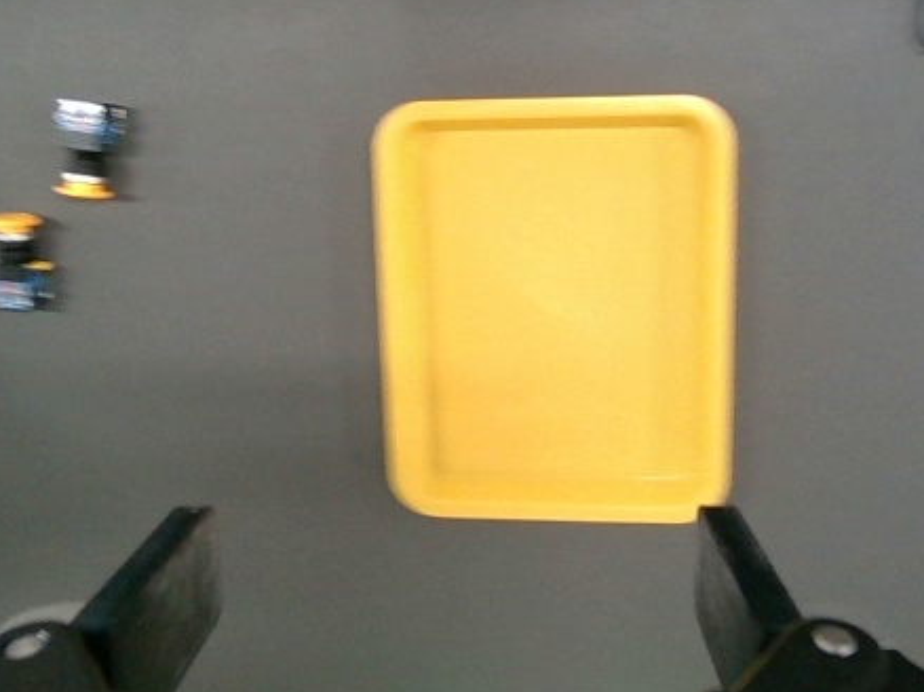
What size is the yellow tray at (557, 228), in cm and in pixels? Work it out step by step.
True span ≈ 33.3 cm
Edges: (554, 100), (554, 517)
Span in pixels = 517 − 100 = 417 px
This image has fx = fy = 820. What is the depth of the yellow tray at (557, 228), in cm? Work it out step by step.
Depth = focal length × true span ÷ span in pixels = 820 × 33.3 ÷ 417 = 65.5 cm
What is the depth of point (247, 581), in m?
0.73
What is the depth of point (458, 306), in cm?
66.4
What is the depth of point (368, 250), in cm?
66.8
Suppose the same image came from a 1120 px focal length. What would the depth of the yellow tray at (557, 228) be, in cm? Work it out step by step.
Depth = focal length × true span ÷ span in pixels = 1120 × 33.3 ÷ 417 = 89.4 cm
